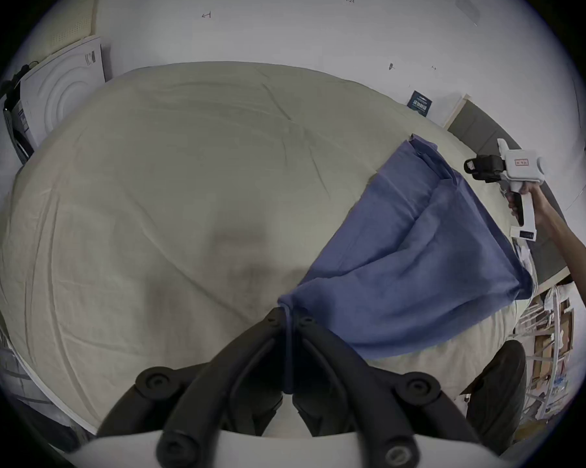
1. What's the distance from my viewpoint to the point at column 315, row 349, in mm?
Depth: 70mm.
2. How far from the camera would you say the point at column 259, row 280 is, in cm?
I'd say 13.1cm.
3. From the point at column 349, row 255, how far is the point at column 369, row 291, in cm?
3.6cm
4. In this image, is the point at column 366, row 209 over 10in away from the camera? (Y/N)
N.
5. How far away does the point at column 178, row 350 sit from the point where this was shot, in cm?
Its depth is about 9.4cm.
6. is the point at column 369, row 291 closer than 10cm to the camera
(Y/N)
N.
